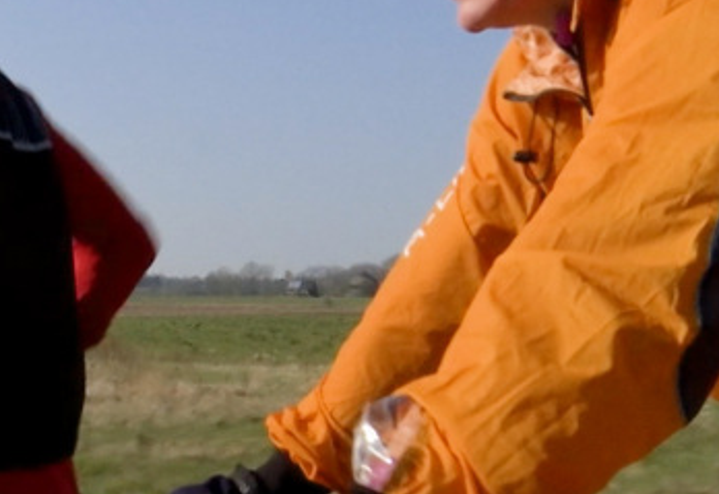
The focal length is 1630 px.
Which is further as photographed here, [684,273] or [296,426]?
[296,426]

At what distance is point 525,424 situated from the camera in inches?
60.0

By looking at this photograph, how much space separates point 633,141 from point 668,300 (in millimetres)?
169

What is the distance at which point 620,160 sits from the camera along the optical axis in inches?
63.4

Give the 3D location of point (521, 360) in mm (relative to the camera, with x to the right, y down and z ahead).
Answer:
(152, 107, 1540)

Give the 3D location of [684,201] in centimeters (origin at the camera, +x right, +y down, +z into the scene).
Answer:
(31, -4, 157)

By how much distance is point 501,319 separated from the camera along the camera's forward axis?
1.58 m

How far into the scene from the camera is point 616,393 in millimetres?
1540

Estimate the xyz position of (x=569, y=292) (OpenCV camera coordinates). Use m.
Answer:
(0.20, 0.04, 1.56)

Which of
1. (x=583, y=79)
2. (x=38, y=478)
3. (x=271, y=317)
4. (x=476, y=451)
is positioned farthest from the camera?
(x=271, y=317)

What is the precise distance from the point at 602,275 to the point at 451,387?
178mm

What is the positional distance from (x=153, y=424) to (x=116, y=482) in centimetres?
595

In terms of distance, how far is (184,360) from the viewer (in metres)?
31.5

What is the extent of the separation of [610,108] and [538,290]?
8.9 inches

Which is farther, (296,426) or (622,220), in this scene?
(296,426)

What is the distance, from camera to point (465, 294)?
96.2 inches

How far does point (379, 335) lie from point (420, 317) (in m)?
0.07

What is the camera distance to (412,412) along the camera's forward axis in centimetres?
160

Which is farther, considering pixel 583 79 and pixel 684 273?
pixel 583 79

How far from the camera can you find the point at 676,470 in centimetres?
1281

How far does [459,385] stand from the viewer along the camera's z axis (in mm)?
1561

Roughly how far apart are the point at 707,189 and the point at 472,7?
2.02 feet

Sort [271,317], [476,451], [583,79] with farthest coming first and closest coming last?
[271,317], [583,79], [476,451]
